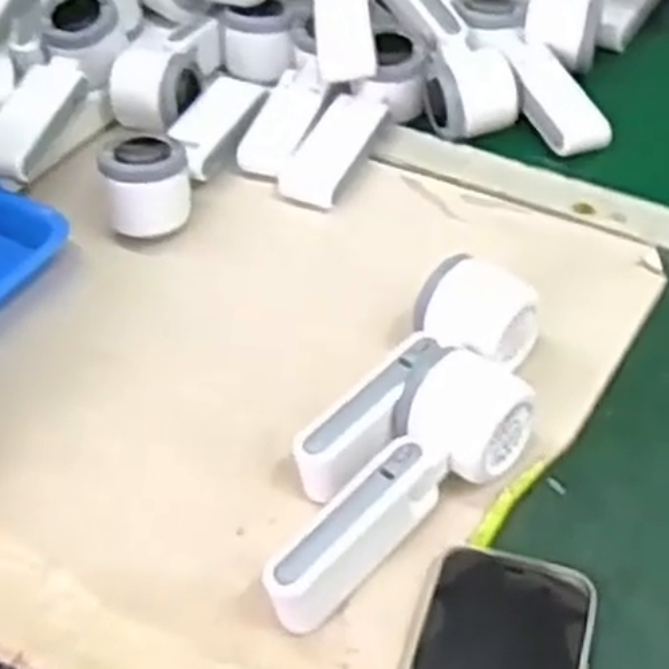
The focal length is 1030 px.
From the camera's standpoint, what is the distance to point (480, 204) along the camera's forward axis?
2.287 feet

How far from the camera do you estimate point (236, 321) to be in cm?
63.7

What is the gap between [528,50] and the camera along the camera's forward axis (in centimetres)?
76.2

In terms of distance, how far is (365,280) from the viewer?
655mm

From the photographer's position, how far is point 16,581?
0.53 metres

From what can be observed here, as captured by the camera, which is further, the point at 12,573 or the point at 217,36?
the point at 217,36

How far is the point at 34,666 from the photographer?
50.1cm

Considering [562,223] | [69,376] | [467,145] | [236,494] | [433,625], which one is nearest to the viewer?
[433,625]

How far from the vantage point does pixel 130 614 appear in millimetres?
509

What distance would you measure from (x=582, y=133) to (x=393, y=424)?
0.30 metres

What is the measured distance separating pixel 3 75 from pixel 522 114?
39.0 cm

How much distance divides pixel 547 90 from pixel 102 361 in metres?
0.37

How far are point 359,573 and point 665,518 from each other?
0.520ft

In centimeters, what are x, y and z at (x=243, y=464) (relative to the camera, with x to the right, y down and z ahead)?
(-4.9, 7.0, 56.3)

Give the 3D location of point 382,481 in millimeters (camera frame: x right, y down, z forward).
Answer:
(23, 70, 497)

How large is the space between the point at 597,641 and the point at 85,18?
0.56 meters

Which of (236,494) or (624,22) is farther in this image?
(624,22)

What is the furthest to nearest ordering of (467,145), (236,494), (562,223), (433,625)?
(467,145)
(562,223)
(236,494)
(433,625)

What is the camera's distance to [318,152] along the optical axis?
733mm

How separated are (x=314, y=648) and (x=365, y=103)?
0.41m

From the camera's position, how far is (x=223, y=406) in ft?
1.94

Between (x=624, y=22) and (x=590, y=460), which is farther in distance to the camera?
(x=624, y=22)

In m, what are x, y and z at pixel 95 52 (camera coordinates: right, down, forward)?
(-0.176, -0.208, 0.762)
